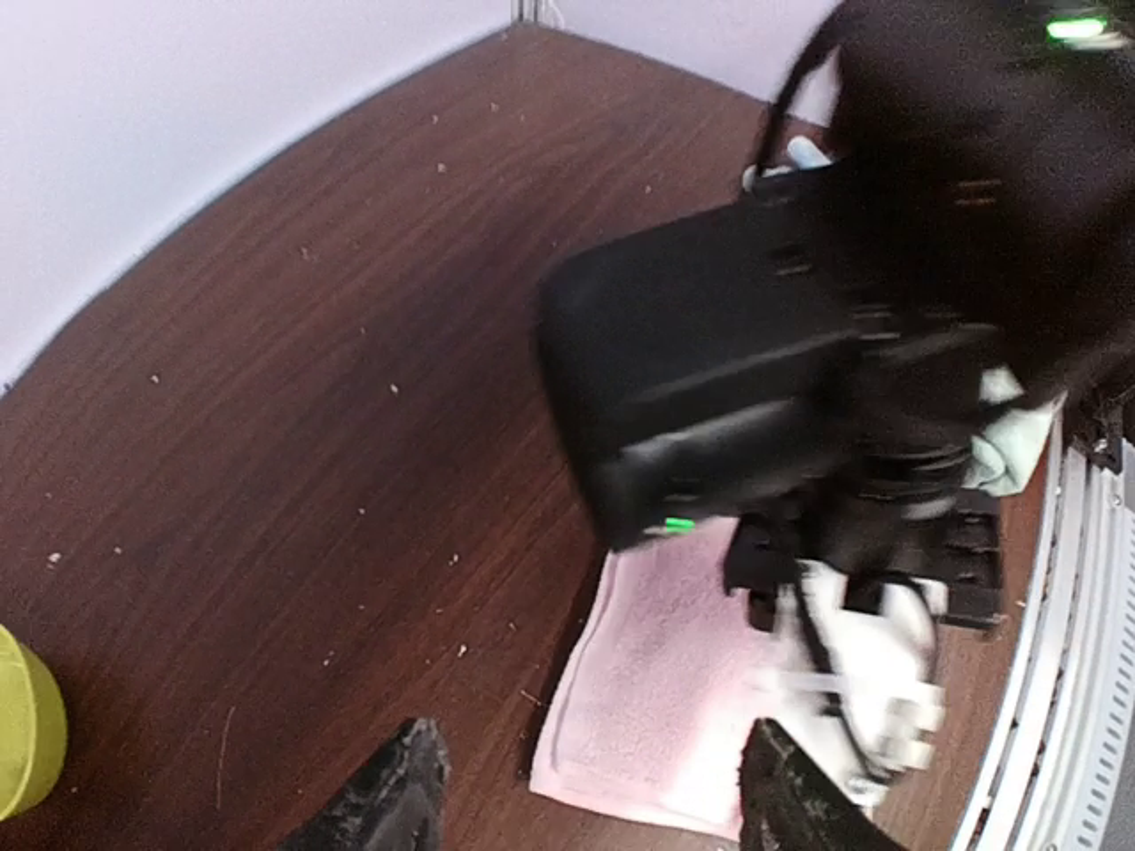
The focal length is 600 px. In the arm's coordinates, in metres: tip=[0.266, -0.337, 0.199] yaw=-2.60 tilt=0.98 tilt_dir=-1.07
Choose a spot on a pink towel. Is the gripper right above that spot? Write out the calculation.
Pink towel: pixel (657, 704)
Going straight down, the gripper lands at: (564, 767)
Offset right in the image ≈ 0.044 m
Offset up in the image ≈ 0.031 m
Image right, in the arm's axes = (cos(yaw), sin(yaw)) = (cos(-2.60), sin(-2.60)) = (-0.857, -0.516)
Image up, in the arm's axes = (-sin(yaw), cos(yaw)) = (0.516, -0.857)
Move = offset right × image right + offset up × image up = 0.044 × (-0.857, -0.516) + 0.031 × (0.516, -0.857) = (-0.022, -0.049) m
Target = tip + move = (0.266, -0.337) + (-0.022, -0.049) = (0.244, -0.386) m
Distance to move = √((-0.022)² + (-0.049)²) = 0.054 m
Lined up (within 0.02 m)? 0.054 ≥ 0.02, so no
